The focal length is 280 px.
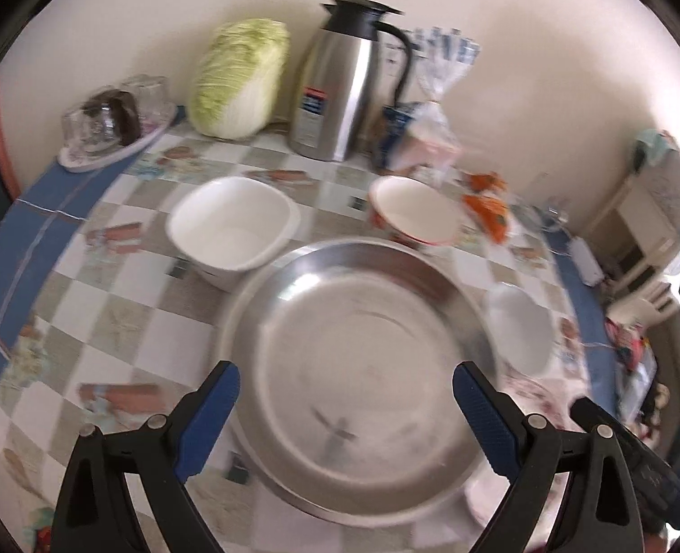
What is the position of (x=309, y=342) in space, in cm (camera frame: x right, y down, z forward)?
(-2.5, 5.3, 21.7)

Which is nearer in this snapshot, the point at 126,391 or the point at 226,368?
the point at 226,368

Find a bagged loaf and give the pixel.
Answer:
[427, 135]

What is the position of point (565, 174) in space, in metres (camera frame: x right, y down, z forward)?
(0.560, -0.262, 0.484)

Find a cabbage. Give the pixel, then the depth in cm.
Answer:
(238, 77), 29.3 cm

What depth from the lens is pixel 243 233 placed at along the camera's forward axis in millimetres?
296

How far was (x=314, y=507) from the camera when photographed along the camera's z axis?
120 mm

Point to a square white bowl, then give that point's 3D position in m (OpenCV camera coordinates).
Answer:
(233,226), at (-0.123, -0.058, 0.299)

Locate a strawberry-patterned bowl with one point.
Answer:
(413, 207)

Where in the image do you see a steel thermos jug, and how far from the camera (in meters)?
(340, 82), 0.325 meters

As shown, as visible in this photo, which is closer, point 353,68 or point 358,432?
point 358,432

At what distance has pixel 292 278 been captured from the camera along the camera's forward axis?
0.750ft

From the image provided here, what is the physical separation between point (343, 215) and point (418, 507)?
32.7 cm

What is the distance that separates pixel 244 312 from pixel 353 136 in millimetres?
351

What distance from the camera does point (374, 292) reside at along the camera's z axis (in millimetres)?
257

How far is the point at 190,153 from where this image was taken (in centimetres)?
36.5

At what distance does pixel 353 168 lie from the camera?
0.427 m

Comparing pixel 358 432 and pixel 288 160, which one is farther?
pixel 288 160

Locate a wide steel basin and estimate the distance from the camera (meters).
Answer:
[358,338], 0.232 meters

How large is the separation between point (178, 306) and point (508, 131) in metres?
0.655

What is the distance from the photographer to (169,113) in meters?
0.409

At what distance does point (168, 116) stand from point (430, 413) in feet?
2.091

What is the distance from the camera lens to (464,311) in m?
0.242
